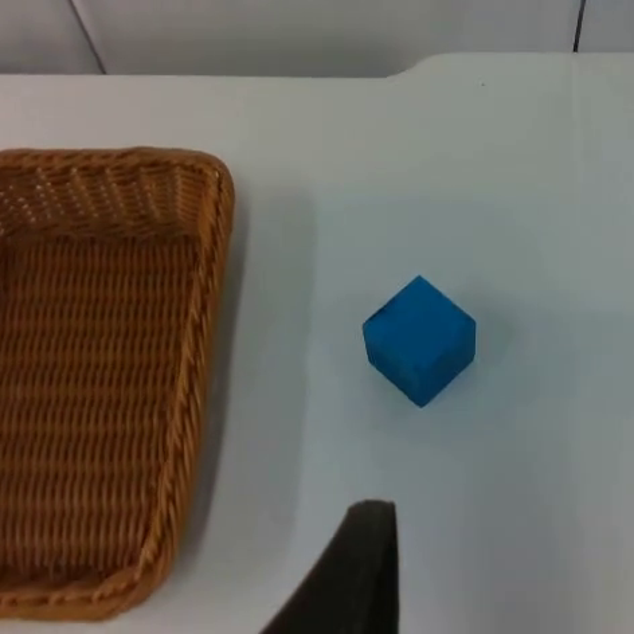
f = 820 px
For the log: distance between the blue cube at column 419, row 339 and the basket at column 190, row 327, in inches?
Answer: 5 in
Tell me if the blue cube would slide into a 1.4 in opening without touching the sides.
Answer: no
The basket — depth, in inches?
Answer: 19 in
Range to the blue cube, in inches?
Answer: 19 in
